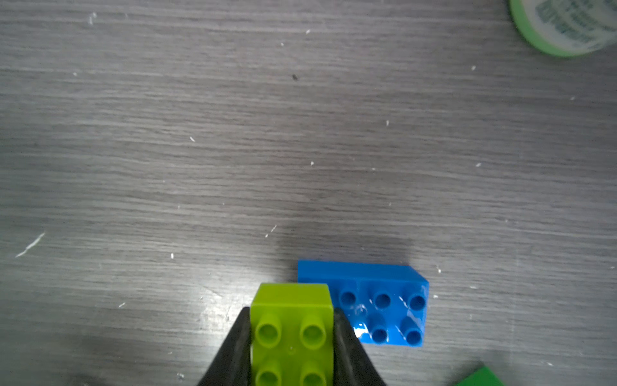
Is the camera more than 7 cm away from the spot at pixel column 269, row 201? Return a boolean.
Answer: true
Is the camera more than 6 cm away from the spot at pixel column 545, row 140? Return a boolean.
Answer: true
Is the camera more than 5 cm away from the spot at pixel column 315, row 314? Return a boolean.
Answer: true
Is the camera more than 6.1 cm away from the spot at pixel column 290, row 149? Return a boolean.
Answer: true
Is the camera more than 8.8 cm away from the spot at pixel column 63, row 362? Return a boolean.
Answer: true
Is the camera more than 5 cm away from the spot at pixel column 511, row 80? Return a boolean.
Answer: true
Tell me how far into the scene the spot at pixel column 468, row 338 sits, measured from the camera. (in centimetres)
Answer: 12.5 cm
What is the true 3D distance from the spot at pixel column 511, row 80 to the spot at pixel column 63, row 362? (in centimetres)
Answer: 29.8 cm
